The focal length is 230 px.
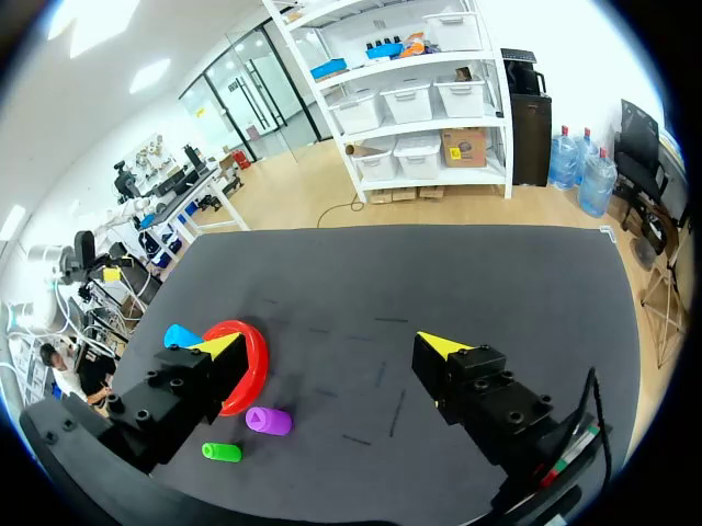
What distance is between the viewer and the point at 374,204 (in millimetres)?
1677

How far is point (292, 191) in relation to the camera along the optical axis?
2.376 meters

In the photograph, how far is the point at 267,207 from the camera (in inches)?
92.83

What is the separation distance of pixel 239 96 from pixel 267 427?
4385 millimetres

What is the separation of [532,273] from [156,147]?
4801 mm

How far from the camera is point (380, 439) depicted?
191mm

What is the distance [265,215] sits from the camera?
2251 millimetres

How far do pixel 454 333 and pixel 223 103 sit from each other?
15.121ft

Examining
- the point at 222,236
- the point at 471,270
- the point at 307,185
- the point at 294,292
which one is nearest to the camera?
the point at 471,270

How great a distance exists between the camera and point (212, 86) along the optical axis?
281.9 centimetres

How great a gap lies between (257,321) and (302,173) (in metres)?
2.506

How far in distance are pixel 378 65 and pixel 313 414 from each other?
1.403 m

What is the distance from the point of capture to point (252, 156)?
3838mm

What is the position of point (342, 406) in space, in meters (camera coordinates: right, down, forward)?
(0.006, 0.179, 0.236)

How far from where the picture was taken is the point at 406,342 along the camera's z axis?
263 mm

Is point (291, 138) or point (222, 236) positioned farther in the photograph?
point (291, 138)

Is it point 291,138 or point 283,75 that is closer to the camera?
point 283,75

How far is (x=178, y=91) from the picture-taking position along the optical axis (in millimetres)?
2890

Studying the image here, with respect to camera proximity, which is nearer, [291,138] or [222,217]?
[222,217]

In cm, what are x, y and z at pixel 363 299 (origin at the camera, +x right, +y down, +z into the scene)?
(3.7, 6.3, 33.1)

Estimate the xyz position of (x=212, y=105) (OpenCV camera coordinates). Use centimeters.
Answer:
(-235.3, -282.4, 318.9)

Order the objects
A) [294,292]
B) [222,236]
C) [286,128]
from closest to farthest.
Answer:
[294,292]
[222,236]
[286,128]

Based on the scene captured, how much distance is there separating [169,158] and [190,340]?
4464 mm
